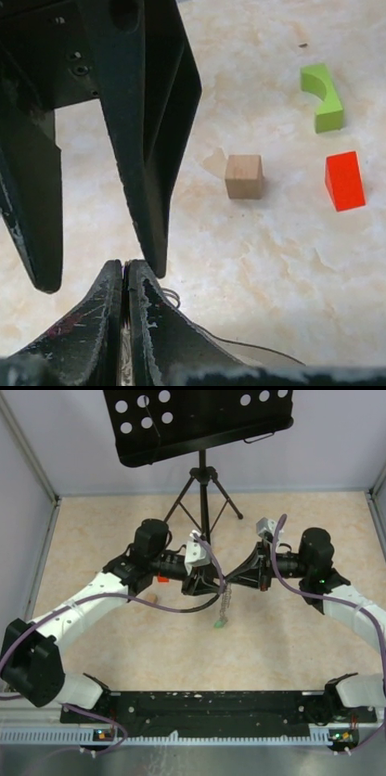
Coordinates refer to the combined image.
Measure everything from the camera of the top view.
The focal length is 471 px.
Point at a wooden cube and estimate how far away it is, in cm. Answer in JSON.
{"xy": [243, 176], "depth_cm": 42.2}
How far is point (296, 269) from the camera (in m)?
0.387
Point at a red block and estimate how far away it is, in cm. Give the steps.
Location: (344, 181)
Opposite edges: (338, 154), (348, 209)
Span in the image = sqrt((348 - 338)^2 + (209 - 154)^2) = 56 px
Real span: about 4.9 cm
Distance from the camera = focal length * real span / span in the image = 471 * 4.9 / 56 = 41.2 cm
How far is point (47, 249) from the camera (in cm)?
16.0
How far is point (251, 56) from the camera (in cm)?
56.8
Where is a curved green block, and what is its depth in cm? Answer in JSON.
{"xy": [324, 96], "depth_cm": 48.1}
